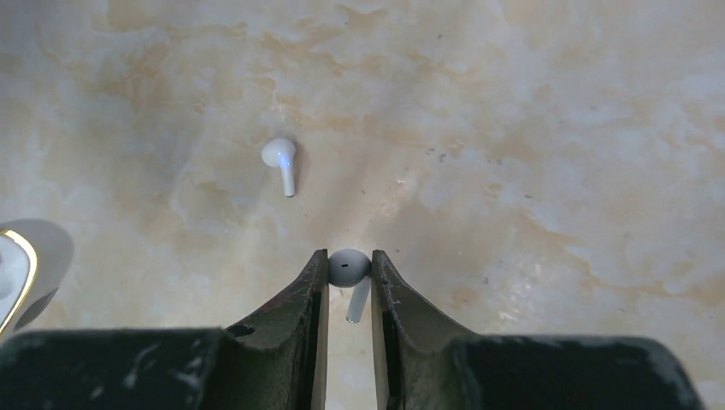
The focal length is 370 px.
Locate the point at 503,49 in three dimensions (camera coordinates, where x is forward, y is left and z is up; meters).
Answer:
(0.182, -0.070, 0.079)

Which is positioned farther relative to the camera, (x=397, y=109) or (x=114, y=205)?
(x=114, y=205)

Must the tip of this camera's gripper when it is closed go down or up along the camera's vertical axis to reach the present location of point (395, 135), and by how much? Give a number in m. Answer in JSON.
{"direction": "up", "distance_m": 0.059}

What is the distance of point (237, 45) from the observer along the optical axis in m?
0.211

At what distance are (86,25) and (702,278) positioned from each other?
0.370 m

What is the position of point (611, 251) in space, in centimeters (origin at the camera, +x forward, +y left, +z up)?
(17.8, -12.1, -2.1)

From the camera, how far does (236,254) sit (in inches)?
8.62

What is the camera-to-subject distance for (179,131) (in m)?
0.222

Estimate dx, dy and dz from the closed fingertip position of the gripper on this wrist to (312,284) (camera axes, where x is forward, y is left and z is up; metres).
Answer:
(-0.045, 0.010, -0.001)

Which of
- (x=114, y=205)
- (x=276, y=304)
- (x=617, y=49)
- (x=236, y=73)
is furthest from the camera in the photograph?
(x=114, y=205)

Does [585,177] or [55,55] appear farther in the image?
[55,55]

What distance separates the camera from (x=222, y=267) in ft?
0.727

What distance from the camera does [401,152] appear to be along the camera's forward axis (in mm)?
195

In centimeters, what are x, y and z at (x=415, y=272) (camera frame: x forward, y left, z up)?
(19.8, -2.8, -3.5)

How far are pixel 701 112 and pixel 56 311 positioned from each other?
0.391 meters

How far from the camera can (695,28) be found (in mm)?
165

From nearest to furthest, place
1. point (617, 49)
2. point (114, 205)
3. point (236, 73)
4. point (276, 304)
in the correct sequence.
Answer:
point (276, 304) → point (617, 49) → point (236, 73) → point (114, 205)

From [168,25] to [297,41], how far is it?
0.275 ft

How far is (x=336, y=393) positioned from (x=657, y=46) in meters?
0.240

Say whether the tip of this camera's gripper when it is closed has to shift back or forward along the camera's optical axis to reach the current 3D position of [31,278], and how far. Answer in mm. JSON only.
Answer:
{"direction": "back", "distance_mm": 37}

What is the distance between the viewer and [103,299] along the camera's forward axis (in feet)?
0.792

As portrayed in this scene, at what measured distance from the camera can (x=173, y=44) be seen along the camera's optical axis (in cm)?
21.9

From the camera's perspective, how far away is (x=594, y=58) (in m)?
0.174

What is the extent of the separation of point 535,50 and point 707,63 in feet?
0.240

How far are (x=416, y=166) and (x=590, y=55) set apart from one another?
0.097 meters

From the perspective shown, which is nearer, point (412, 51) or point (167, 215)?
point (412, 51)

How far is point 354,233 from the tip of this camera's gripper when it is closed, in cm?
5.5
